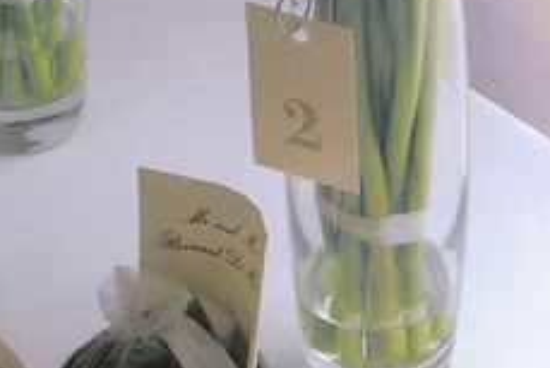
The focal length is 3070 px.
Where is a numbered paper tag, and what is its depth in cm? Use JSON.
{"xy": [303, 97], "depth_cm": 109.0}
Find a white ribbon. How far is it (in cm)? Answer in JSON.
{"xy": [198, 364], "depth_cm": 107.9}
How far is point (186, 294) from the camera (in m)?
1.092
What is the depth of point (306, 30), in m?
1.079
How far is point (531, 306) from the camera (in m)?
1.227
